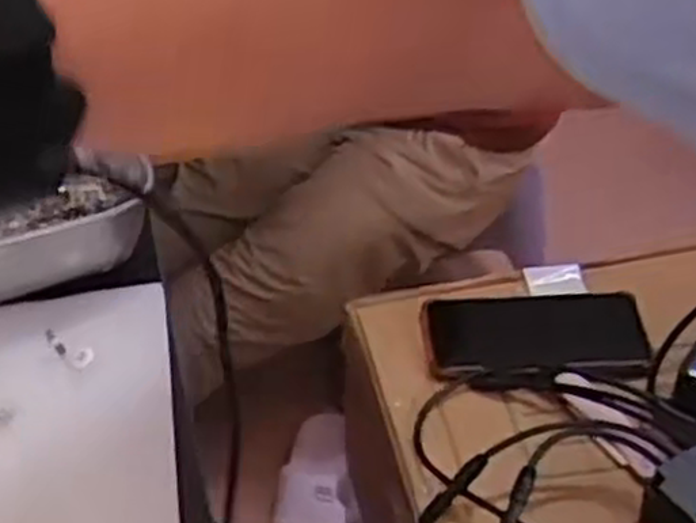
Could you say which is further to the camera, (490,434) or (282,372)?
(282,372)

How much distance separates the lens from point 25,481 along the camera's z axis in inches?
14.36

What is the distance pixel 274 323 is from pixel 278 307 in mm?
25

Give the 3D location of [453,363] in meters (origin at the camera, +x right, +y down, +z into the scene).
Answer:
(0.077, 0.076, 0.759)

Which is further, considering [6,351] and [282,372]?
[282,372]

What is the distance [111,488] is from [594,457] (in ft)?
1.406

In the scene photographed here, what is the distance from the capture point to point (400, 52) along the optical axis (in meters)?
0.307

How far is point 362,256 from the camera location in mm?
1086

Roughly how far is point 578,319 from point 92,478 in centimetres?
50.3

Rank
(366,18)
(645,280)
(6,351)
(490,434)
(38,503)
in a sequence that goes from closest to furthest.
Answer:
(366,18), (38,503), (6,351), (490,434), (645,280)

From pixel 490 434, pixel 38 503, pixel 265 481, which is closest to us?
pixel 38 503

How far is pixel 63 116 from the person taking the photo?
232 millimetres

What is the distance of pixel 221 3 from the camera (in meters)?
0.265

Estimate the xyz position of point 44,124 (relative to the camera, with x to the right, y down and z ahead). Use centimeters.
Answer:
(-7.2, -3.2, 23.2)

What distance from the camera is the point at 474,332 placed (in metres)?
0.780

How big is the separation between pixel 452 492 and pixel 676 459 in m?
0.139

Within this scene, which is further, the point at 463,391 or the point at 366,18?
the point at 463,391

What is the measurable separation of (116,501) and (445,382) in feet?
1.343

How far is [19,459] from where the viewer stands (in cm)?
37.2

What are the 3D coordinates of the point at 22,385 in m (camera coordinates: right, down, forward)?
(-0.132, 0.050, 0.398)

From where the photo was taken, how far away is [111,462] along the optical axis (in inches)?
14.79

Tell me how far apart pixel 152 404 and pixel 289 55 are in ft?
0.558

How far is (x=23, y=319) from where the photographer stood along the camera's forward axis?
16.67 inches
